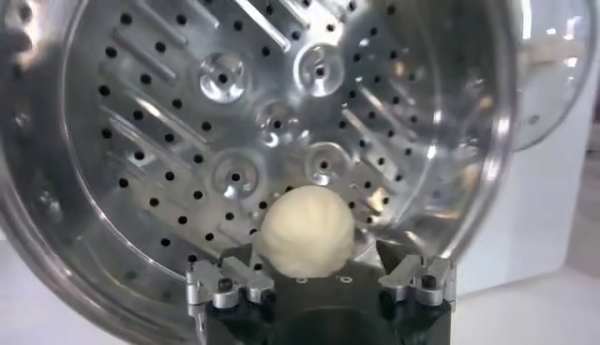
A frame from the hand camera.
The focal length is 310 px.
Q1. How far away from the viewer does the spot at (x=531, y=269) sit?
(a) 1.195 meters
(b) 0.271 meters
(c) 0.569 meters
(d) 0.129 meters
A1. (c)

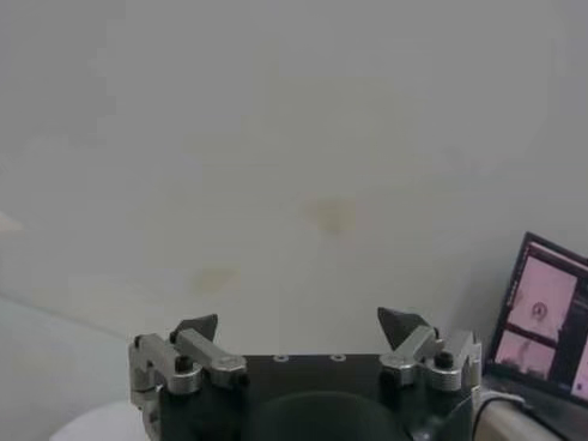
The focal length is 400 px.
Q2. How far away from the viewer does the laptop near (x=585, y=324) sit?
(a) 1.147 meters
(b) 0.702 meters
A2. (b)

